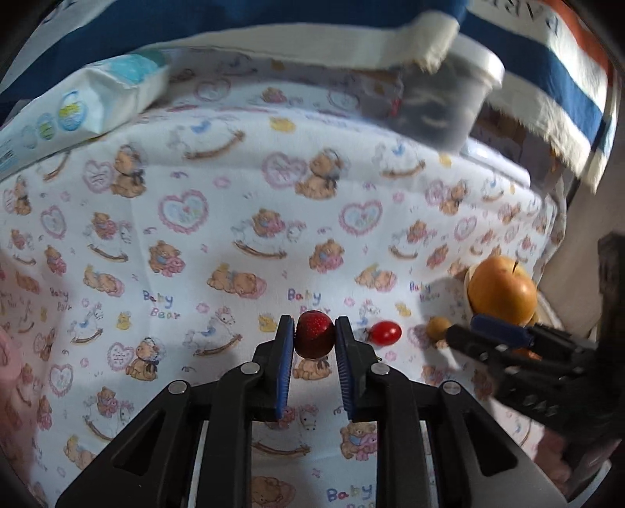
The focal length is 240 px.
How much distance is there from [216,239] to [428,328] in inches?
7.84

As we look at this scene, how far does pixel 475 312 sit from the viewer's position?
0.649ft

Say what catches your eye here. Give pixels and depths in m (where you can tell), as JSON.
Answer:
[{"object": "red strawberry", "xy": [315, 339], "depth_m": 0.120}, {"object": "wipes packet", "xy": [86, 106]}, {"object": "cherry tomato", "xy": [386, 332], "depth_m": 0.181}, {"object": "striped hanging cloth", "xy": [547, 78]}, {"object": "teddy-print cloth", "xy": [234, 242], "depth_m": 0.171}]

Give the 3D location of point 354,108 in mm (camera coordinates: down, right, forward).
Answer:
(-156, 44, 207)

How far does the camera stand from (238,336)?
17.6 cm

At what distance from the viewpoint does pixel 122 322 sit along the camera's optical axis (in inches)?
6.15

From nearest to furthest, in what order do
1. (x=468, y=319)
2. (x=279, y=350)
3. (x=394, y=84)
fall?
(x=279, y=350)
(x=468, y=319)
(x=394, y=84)

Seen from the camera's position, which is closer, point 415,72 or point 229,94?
point 415,72

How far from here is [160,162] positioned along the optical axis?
119mm

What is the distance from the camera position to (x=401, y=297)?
9.33 inches

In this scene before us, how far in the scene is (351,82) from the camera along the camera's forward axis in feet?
0.766

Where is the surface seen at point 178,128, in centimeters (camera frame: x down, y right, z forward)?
(-7.9, -7.9, 11.1)

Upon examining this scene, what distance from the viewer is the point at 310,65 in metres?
0.212

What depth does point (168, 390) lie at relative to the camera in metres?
0.061

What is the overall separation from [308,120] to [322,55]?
0.085m

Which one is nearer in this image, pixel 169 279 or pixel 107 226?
pixel 107 226

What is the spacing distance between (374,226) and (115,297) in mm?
239

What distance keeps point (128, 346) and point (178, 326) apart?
1.95 inches
